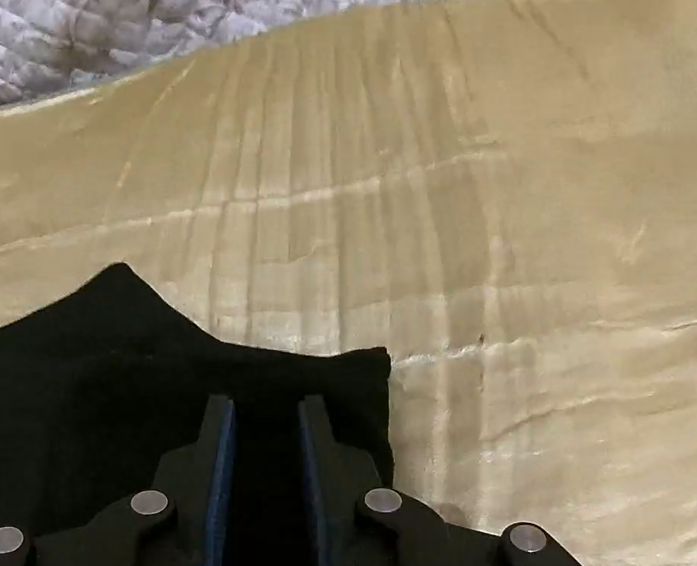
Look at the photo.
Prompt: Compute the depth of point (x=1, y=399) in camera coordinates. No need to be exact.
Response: Maybe 134 mm.

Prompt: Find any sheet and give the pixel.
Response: (x=575, y=238)

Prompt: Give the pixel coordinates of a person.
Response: I don't see the person anywhere in the frame.

